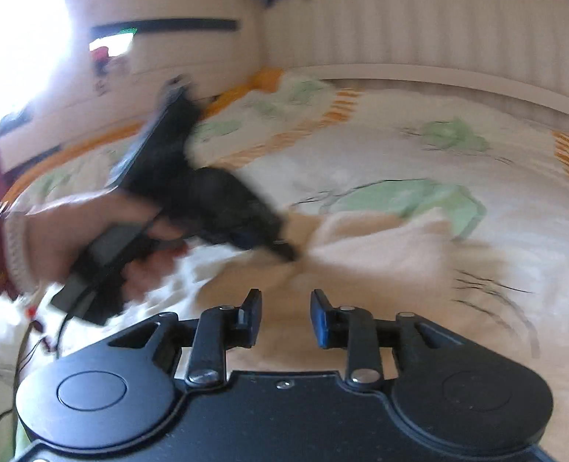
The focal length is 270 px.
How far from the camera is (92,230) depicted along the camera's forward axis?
0.140m

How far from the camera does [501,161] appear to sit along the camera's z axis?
49.2cm

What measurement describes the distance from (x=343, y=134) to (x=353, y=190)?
0.355m

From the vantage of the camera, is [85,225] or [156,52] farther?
[156,52]

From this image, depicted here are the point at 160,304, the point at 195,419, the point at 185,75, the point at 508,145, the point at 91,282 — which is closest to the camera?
the point at 195,419

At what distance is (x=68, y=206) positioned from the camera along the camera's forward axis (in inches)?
5.23

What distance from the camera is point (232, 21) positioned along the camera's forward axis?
970mm

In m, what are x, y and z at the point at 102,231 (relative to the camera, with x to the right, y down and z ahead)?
(-0.113, 0.000, 0.143)

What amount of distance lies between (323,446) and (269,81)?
1.245 metres

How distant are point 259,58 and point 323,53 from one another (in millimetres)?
332

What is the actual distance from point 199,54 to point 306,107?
0.515 meters

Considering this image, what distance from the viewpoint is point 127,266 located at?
153 millimetres

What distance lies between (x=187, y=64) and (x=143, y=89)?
228 mm

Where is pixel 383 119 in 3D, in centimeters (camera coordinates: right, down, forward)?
(33.0, -37.3, 82.0)

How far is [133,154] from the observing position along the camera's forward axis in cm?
14.6

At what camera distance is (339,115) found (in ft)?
2.905

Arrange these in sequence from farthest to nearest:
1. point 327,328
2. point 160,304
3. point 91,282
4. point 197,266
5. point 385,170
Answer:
point 385,170, point 197,266, point 160,304, point 91,282, point 327,328

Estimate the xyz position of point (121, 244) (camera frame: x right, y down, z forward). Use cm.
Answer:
(-9.9, 0.8, 14.4)

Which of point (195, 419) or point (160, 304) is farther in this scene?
point (160, 304)

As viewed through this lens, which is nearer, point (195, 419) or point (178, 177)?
point (195, 419)

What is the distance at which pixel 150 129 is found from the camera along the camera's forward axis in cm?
14.5

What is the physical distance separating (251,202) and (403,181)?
1.214 feet

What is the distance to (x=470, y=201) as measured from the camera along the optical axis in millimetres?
347
